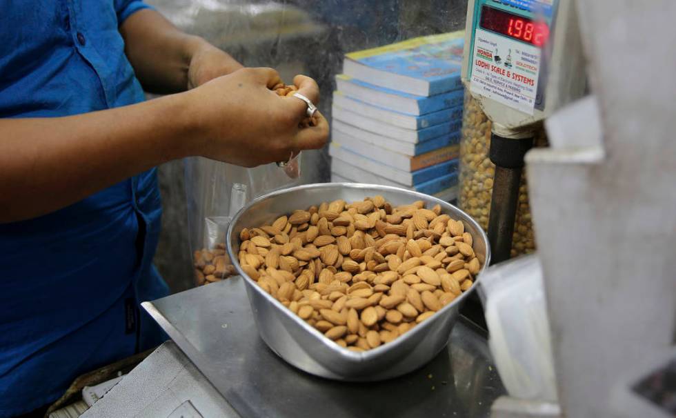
| nearer to lens (the stack of books at x=401, y=116 / the scale stand at x=505, y=191) | scale stand |
| lens-to-metal bowl at x=313, y=340 distance (m) | 0.88 |
| dist the scale stand at x=505, y=191 to the stack of books at x=401, y=116 (m) | 0.24 |
| 3D distance between the pile of almonds in bowl at x=362, y=266 and the metal bowl at x=313, y=340 (m) | 0.14 |
| straight-line distance the surface at x=656, y=161 to the surface at x=68, y=74 (m) | 0.75 |
| estimated 3D distance, the surface at x=81, y=307 to the surface at x=25, y=278 (m) | 0.10 |
| foreground pick, the pile of almonds in bowl at x=362, y=266 vs the surface at x=81, y=307 | pile of almonds in bowl at x=362, y=266 |
| depth excess of the surface at x=25, y=278 over the surface at x=656, y=161 (m) | 0.49 |
